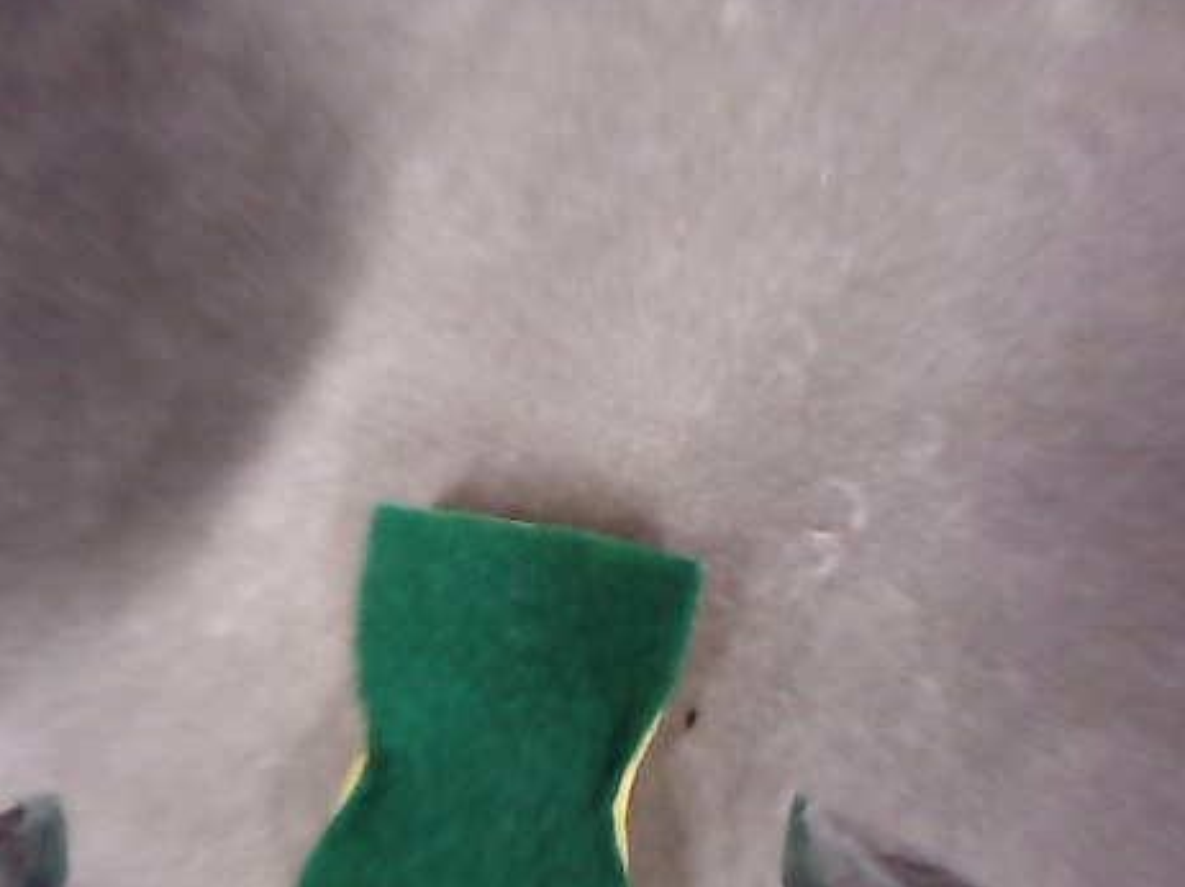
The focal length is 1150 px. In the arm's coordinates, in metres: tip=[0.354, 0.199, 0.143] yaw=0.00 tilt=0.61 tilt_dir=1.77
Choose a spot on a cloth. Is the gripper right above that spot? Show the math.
Cloth: pixel (498, 788)
Spot straight below the gripper: (487, 844)
Error right in the picture ≈ 0.002 m
Error up in the picture ≈ 0.011 m
Picture right, in the arm's axes = (cos(yaw), sin(yaw)) = (cos(0.00), sin(0.00)) = (1.000, 0.000)
Picture up, in the arm's axes = (-sin(yaw), cos(yaw)) = (0.000, 1.000)
Move = error right * picture right + error up * picture up = 0.002 * (1.000, 0.000) + 0.011 * (0.000, 1.000) = (0.002, 0.011) m
New position = tip + move = (0.354, 0.199) + (0.002, 0.011) = (0.356, 0.210) m
Length of the move = sqrt(0.002^2 + 0.011^2) = 0.011 m
Lined up (within 0.02 m)? 0.011 < 0.02, so yes
